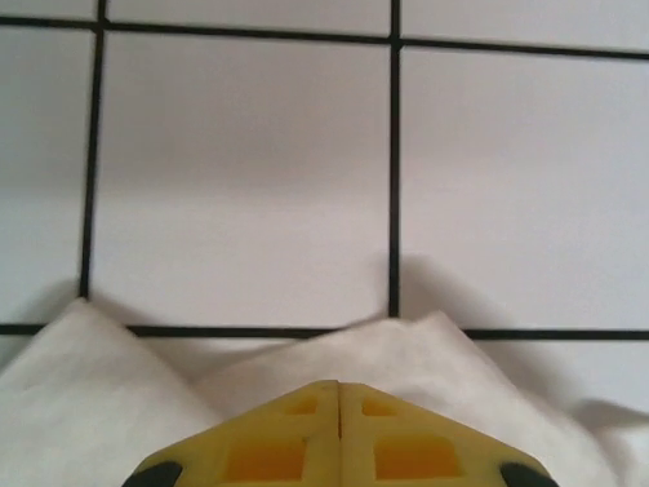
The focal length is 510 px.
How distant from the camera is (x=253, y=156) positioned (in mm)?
168

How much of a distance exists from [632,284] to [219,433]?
159 millimetres

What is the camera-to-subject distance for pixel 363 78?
17.2cm

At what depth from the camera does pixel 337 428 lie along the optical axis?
74 mm

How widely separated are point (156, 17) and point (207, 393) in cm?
12.4

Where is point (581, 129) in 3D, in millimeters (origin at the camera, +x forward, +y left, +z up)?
(177, -91, 40)

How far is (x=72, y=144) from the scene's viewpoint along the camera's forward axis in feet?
0.54

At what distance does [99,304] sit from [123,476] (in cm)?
5.3

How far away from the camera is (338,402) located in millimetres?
82

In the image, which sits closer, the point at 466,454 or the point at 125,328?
the point at 466,454

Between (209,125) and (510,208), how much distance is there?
10.5 centimetres

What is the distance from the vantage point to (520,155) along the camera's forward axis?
0.574 feet

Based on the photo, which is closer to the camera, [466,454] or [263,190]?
[466,454]

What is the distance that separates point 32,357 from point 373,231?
11.4 centimetres

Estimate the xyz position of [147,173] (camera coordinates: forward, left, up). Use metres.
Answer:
(0.165, 0.057, 0.023)

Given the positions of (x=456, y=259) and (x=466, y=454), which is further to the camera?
(x=456, y=259)

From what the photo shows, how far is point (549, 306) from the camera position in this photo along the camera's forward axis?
6.81 inches

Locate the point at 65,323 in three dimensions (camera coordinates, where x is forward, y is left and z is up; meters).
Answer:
(0.159, 0.081, -0.025)

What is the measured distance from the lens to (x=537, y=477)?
6.2cm

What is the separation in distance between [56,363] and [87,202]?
51 millimetres

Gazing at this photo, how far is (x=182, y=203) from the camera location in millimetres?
165
